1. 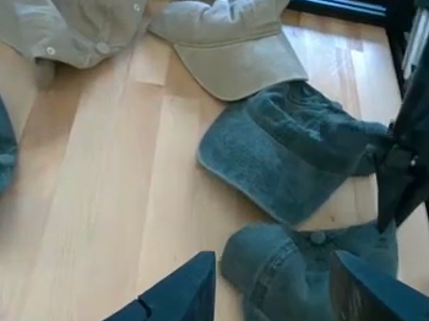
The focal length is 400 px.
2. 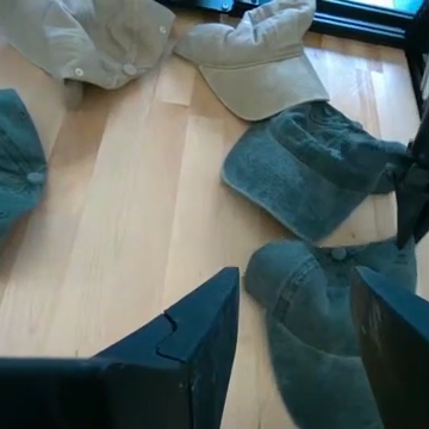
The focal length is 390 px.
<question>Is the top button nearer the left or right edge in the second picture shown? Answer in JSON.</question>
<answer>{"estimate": "right"}</answer>
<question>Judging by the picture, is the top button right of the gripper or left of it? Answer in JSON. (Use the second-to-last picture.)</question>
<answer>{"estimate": "right"}</answer>
